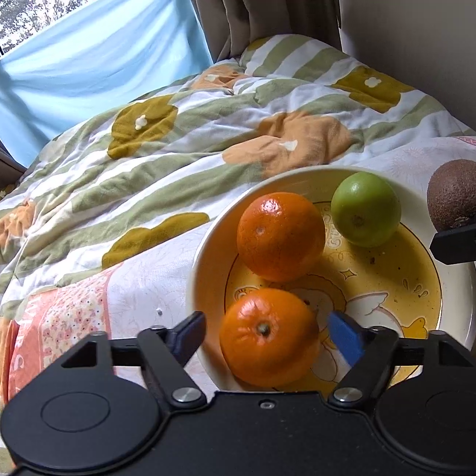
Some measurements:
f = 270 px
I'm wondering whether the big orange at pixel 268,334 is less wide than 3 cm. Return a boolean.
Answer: False
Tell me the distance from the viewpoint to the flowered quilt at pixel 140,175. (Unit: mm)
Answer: 595 mm
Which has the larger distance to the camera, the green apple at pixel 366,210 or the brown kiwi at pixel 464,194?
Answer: The green apple
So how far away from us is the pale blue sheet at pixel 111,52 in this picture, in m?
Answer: 0.830 m
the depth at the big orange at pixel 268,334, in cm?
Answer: 13.8 cm
